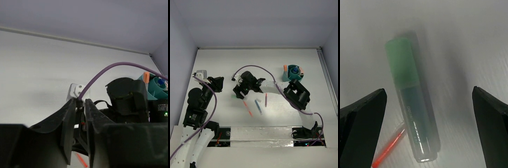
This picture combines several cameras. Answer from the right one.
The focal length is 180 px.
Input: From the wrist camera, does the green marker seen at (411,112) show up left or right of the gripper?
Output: Left
